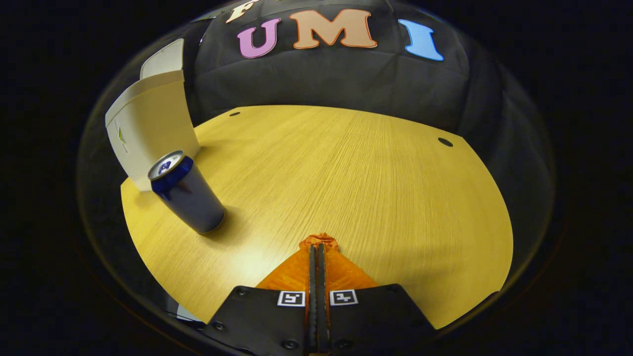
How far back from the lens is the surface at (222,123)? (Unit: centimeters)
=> The surface at (222,123) is at a depth of 51.8 centimeters.
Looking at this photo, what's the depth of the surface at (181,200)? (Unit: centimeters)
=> The range from the camera to the surface at (181,200) is 12.8 centimeters.
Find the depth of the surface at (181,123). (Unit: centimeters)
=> The camera sees the surface at (181,123) at a depth of 25.0 centimeters.
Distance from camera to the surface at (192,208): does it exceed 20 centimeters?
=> No
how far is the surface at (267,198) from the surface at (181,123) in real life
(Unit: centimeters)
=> The straight-line distance between the surface at (181,123) and the surface at (267,198) is 30.4 centimeters.
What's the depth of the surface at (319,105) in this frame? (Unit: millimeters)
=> The estimated depth of the surface at (319,105) from the camera is 632 millimeters.
